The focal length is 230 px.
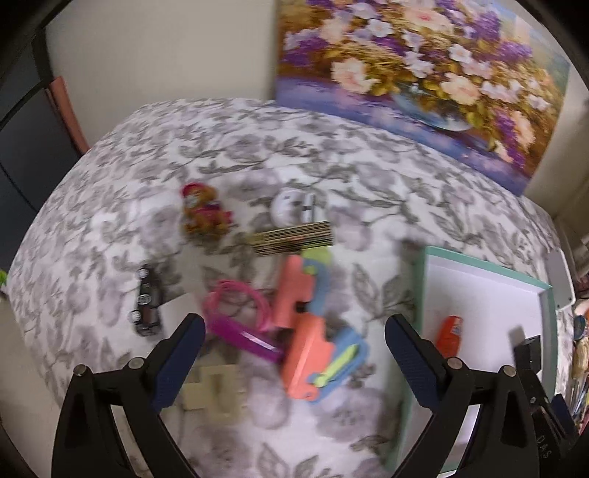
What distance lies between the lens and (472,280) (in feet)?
0.702

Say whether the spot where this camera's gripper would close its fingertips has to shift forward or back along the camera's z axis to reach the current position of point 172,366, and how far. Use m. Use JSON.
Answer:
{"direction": "back", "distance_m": 0.059}

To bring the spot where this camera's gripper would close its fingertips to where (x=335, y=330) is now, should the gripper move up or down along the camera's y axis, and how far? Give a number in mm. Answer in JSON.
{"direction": "down", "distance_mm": 36}

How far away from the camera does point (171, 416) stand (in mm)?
148

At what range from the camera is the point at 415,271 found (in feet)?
0.737

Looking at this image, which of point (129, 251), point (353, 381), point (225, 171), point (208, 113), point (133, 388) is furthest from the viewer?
point (208, 113)

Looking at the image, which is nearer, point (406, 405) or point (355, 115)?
point (406, 405)

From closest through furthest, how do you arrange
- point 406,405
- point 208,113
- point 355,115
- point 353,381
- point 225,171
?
point 406,405 < point 353,381 < point 225,171 < point 355,115 < point 208,113

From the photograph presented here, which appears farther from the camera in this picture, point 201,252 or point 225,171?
point 225,171

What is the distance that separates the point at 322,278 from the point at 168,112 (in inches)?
22.30

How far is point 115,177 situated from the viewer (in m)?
0.313

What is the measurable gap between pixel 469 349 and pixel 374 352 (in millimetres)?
119

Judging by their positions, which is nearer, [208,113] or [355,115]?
[355,115]

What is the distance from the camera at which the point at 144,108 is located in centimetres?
48.2

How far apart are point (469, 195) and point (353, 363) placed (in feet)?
1.099

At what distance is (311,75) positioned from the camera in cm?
33.6

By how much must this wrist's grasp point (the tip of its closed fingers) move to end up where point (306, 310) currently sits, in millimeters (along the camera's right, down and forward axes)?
(11, 15, 57)

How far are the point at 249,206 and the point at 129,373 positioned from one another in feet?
0.767

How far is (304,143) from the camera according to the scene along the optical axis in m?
0.333

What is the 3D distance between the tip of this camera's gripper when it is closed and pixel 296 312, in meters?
0.057

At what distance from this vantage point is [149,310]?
17.6 cm

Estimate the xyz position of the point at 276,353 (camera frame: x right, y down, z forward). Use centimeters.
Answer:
(-1.4, 8.2, 17.1)

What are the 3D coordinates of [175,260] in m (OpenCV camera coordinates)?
(-0.132, 0.009, 0.230)

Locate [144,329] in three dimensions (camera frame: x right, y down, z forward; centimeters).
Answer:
(-13.8, 7.2, 16.8)

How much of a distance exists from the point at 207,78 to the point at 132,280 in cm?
53.3

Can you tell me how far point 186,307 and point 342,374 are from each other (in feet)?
0.474

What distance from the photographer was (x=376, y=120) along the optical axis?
36.1 cm
